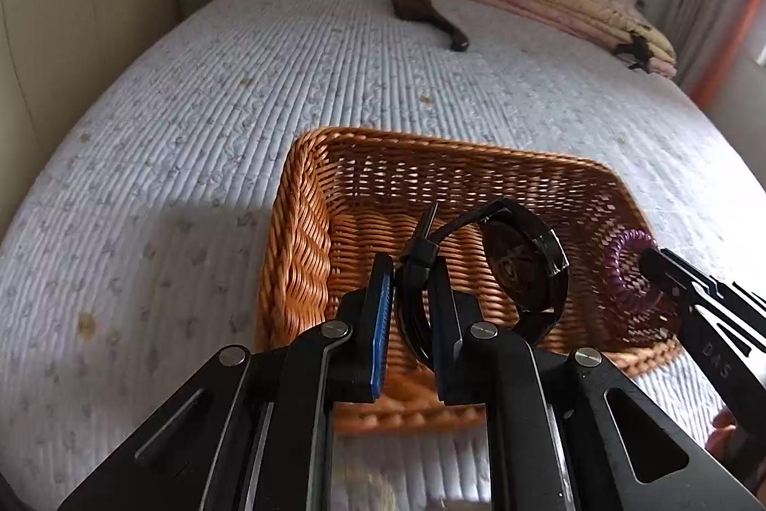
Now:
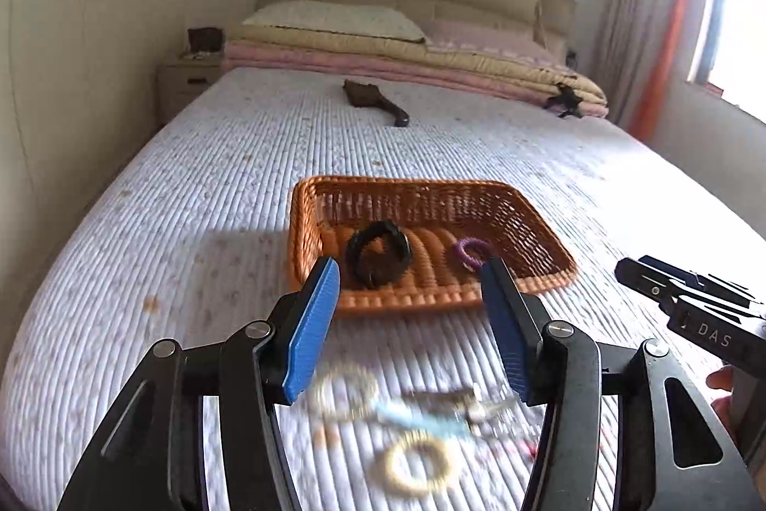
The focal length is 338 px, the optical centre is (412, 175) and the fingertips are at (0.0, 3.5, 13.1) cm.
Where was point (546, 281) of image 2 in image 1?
[648, 357]
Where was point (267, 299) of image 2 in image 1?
[240, 331]
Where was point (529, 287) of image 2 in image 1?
[628, 366]
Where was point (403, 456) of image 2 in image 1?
out of view
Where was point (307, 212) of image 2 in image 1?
[311, 183]
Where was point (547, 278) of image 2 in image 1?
[650, 352]
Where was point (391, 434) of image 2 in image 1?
out of view
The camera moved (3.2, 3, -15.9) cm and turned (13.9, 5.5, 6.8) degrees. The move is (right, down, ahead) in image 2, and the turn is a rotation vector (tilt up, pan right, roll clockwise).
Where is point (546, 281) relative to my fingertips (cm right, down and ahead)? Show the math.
In image 1: (648, 357)
Lens distortion: too large to triangulate
Depth by eye ~ 30.0 cm
Right of the camera ~ 13.1 cm
Down from the camera ~ 10.3 cm
Offset = (right, down, depth) - fingertips = (13.1, 10.3, 30.0) - (0.0, 3.5, 13.1) = (13.1, 6.8, 16.9) cm
Between the fingers? no
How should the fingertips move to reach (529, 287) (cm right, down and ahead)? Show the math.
In image 1: (628, 366)
Lens distortion: too large to triangulate
Depth by eye ~ 29.1 cm
Right of the camera ~ 11.0 cm
Down from the camera ~ 10.4 cm
Offset = (right, down, depth) - fingertips = (11.0, 10.4, 29.1) - (0.0, 3.5, 13.1) = (11.0, 6.9, 16.0) cm
Between the fingers? no
